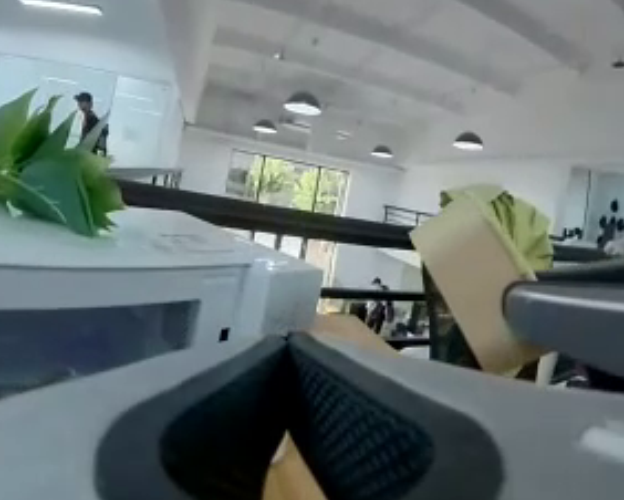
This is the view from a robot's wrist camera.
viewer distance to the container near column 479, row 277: 0.5 ft
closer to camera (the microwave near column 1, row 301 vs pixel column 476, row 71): the microwave near column 1, row 301
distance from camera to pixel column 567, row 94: 14.6 ft
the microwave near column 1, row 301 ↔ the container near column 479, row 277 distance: 0.9 ft
